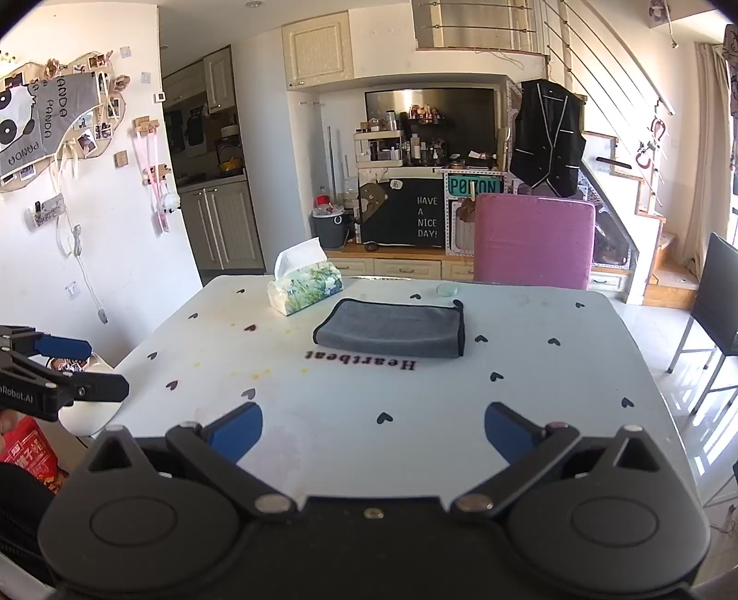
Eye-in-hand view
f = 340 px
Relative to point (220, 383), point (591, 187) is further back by 115 centimetres.
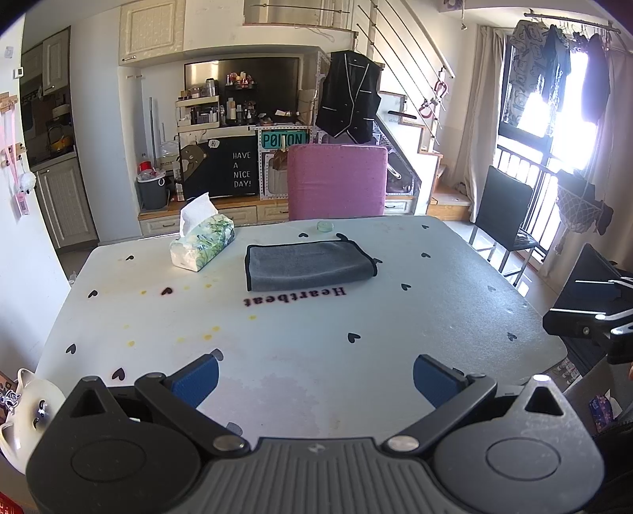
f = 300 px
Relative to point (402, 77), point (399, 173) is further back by 58 centimetres.
